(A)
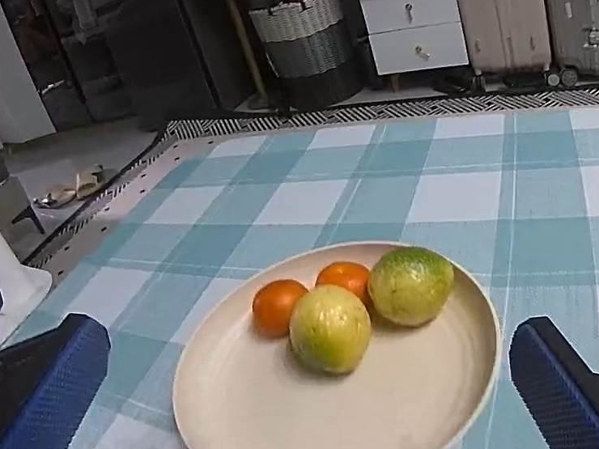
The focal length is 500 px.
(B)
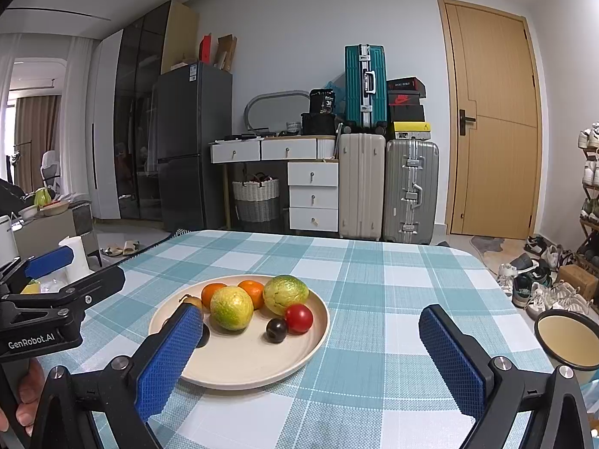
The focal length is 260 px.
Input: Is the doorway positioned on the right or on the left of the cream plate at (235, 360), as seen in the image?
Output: Right.
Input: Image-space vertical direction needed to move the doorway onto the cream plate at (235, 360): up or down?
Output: Down.
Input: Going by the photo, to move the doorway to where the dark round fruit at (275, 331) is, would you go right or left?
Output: Left.
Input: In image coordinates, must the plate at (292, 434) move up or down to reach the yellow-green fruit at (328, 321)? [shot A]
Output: Up.
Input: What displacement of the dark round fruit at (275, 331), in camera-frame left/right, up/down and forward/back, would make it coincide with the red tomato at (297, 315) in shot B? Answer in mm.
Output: 21 millimeters right, 12 millimeters up, 17 millimeters forward.
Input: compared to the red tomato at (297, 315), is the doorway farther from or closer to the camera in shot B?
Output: Farther.
